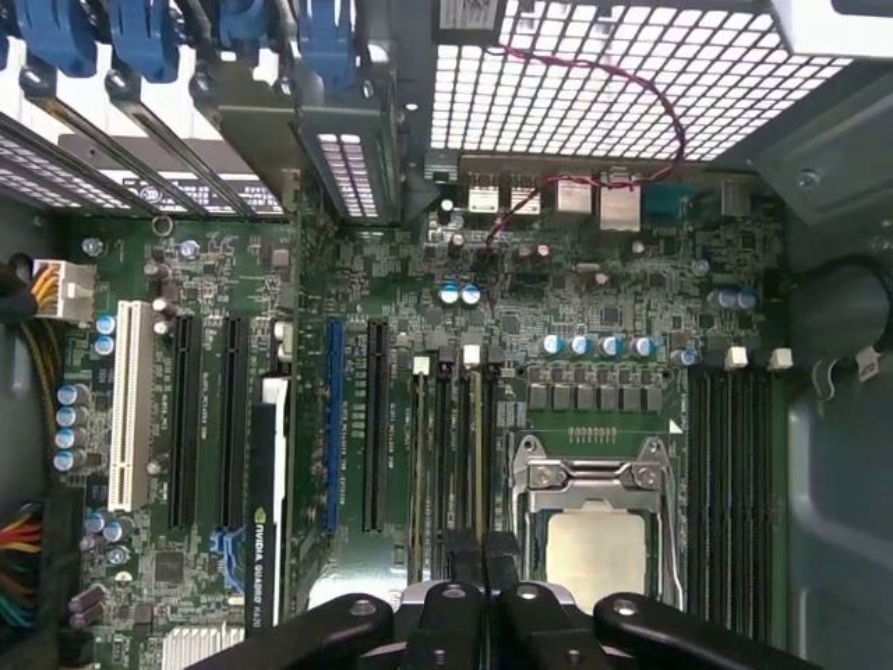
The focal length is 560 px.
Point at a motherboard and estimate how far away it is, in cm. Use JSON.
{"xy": [355, 397], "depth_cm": 24.1}
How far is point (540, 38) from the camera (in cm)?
13.4
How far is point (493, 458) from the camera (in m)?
0.24
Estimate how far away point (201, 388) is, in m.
0.24
